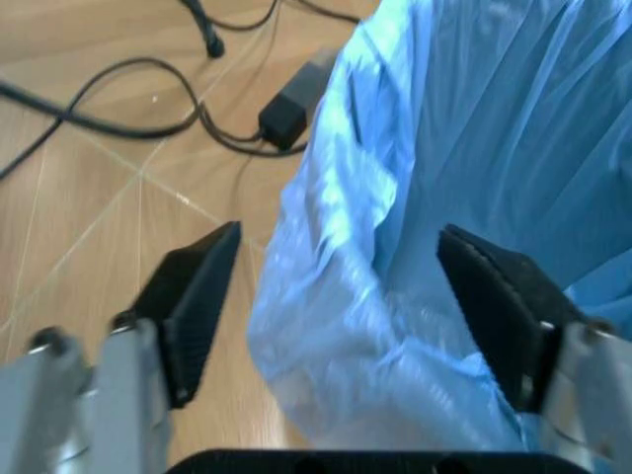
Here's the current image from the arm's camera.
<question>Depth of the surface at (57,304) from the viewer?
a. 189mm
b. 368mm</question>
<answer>b. 368mm</answer>
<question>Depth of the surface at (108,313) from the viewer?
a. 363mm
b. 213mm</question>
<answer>a. 363mm</answer>
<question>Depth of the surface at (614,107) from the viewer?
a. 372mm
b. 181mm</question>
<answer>b. 181mm</answer>
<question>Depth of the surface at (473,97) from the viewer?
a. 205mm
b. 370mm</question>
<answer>a. 205mm</answer>
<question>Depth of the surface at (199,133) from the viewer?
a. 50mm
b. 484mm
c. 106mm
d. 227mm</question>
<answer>b. 484mm</answer>
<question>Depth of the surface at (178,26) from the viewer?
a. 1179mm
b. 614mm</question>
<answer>b. 614mm</answer>
